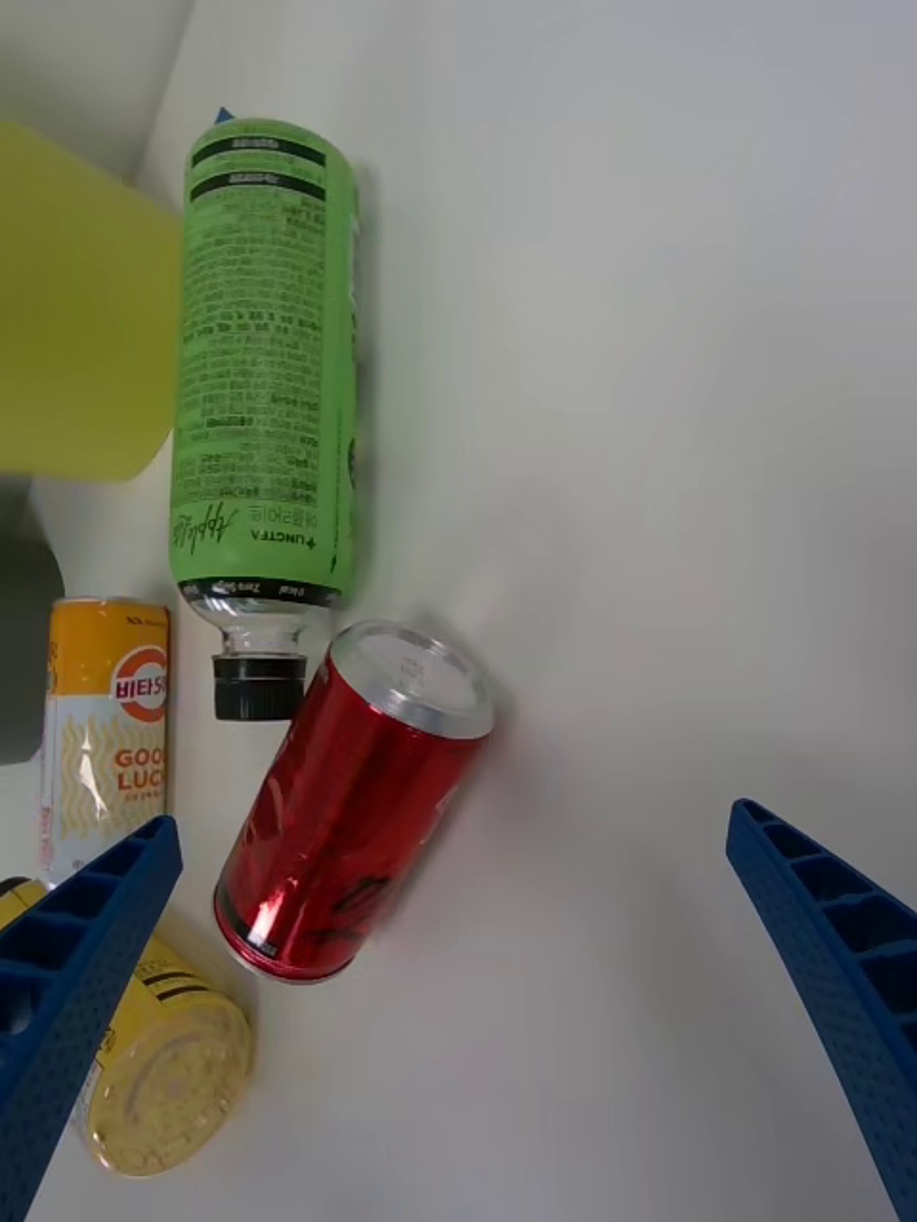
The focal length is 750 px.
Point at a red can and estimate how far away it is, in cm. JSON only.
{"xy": [356, 804], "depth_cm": 19.8}
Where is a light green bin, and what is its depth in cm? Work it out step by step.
Pixel: (75, 310)
Edge pixels: (90, 167), (90, 480)
Apparent size = 480 - 167 = 313 px
True size ≈ 15.6 cm
Depth = focal length * true size / apparent size = 750 * 15.6 / 313 = 37.4 cm
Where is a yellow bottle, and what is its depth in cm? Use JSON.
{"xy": [163, 1051], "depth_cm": 27.1}
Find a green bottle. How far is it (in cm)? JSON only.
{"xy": [268, 380], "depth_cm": 24.2}
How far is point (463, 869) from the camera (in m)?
0.234
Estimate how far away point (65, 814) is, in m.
0.332
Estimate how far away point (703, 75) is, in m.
0.199
